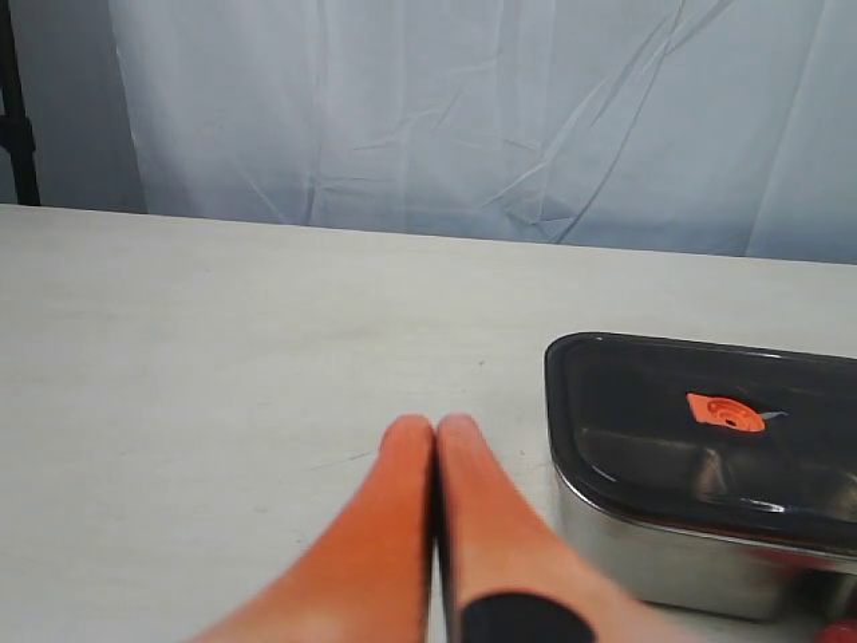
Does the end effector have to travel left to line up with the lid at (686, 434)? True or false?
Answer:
false
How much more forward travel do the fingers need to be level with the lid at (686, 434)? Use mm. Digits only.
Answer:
177
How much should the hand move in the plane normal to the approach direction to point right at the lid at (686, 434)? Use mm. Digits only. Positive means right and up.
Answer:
124, -107
